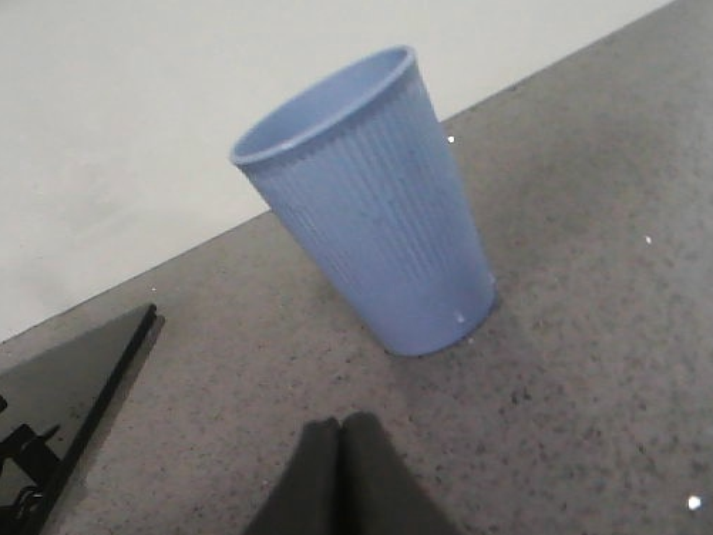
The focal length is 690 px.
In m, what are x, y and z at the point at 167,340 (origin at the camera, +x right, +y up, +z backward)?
(-0.123, -0.048, -0.452)

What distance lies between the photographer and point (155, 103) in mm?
546

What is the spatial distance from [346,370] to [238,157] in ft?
0.36

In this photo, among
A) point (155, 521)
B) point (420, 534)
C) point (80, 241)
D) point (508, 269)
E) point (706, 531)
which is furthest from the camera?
point (80, 241)

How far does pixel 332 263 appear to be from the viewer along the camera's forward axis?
0.889ft

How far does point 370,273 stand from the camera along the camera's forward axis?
0.27 m

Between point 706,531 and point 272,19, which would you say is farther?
point 272,19

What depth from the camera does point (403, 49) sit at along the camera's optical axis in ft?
0.88

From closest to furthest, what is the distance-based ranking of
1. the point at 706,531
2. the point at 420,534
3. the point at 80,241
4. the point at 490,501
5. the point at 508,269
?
the point at 420,534, the point at 706,531, the point at 490,501, the point at 508,269, the point at 80,241

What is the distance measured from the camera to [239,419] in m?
0.32

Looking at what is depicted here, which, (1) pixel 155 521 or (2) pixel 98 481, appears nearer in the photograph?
(1) pixel 155 521

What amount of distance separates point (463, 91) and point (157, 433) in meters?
0.34

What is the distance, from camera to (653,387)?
0.22m

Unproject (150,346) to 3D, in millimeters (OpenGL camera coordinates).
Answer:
(-136, -52, -458)

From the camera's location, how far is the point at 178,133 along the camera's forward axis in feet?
1.82

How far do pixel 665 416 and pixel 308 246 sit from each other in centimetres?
13.8

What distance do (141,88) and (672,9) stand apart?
1.275 ft

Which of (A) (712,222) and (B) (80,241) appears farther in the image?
(B) (80,241)

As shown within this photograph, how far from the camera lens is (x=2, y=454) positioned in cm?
40.4

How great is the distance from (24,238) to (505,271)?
45.2cm

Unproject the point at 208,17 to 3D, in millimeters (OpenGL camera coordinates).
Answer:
(-109, 184, -518)

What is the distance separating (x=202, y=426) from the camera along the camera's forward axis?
0.33 metres

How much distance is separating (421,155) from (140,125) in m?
0.37
